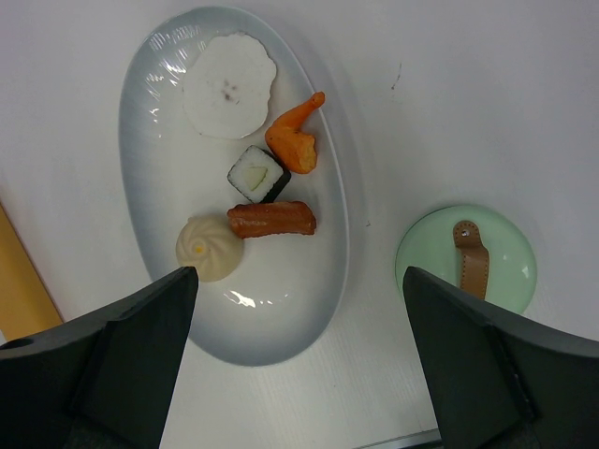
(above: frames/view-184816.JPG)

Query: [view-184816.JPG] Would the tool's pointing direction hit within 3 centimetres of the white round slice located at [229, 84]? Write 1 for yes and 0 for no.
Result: 0
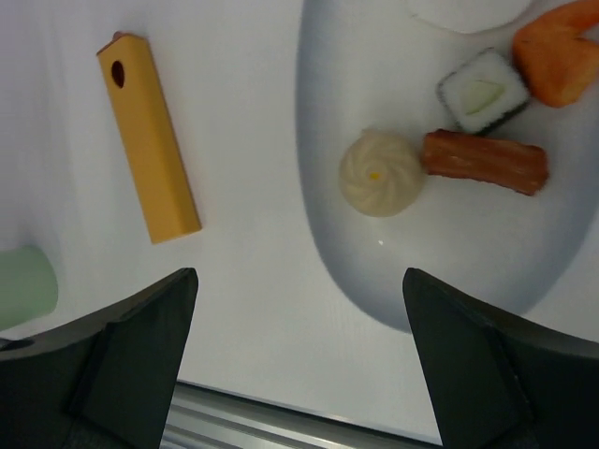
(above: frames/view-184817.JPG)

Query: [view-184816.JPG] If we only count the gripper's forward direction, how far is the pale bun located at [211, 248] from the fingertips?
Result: about 10.7 centimetres
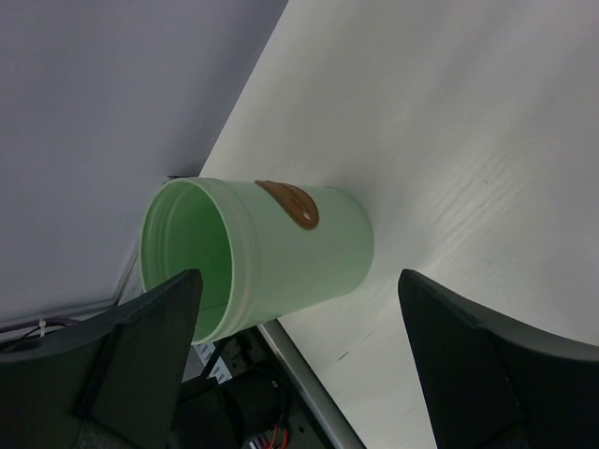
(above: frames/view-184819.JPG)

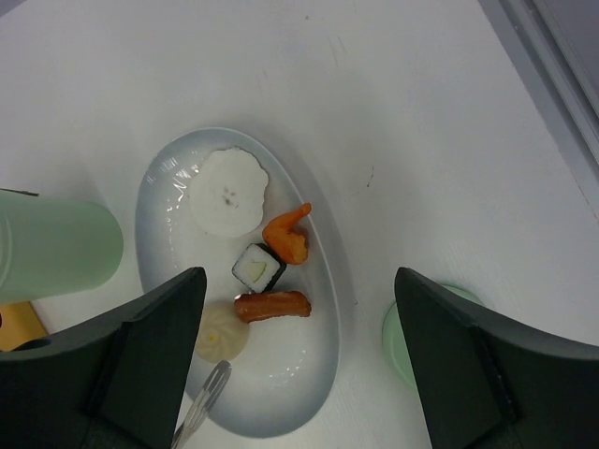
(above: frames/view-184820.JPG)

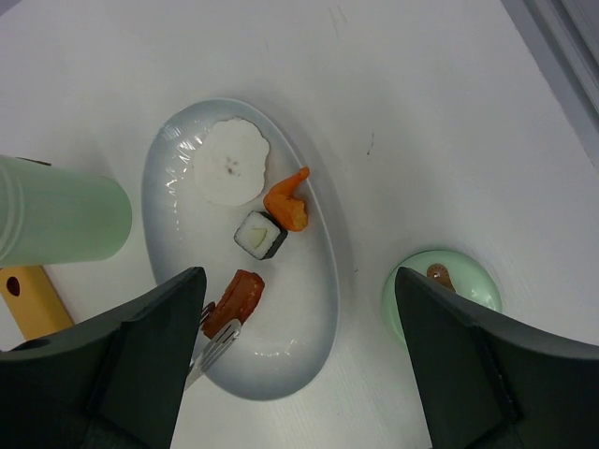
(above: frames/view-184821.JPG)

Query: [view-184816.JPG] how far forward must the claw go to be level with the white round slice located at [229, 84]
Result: about 22.6 centimetres
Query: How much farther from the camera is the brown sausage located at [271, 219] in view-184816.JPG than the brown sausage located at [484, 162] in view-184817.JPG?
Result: 8.9 centimetres
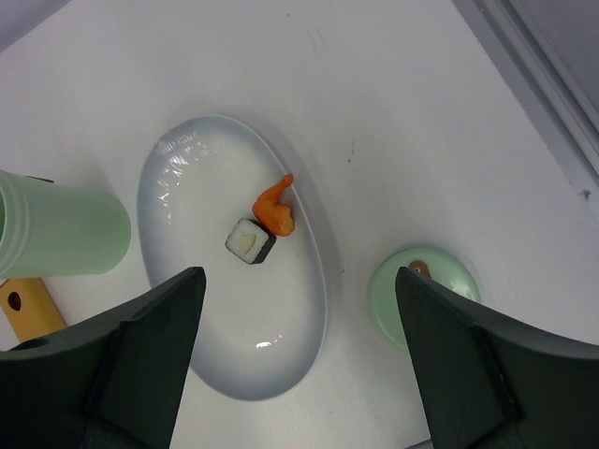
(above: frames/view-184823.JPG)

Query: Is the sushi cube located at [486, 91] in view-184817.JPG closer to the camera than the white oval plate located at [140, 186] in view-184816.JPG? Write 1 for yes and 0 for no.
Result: 1
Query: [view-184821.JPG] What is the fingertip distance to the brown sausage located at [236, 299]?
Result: about 20.4 centimetres
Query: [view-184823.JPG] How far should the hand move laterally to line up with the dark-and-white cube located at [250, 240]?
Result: 5.4 centimetres to the left
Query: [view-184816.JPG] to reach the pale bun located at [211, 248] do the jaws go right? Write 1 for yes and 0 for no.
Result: 0
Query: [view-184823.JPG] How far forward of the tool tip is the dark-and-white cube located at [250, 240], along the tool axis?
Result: about 16.1 centimetres
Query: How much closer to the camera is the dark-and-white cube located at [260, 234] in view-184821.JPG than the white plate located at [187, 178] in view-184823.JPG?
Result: 6.2 centimetres
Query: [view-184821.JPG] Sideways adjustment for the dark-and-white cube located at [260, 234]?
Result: 4.1 centimetres to the left
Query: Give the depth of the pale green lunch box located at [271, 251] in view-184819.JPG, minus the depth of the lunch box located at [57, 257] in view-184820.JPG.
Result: -11.5 centimetres
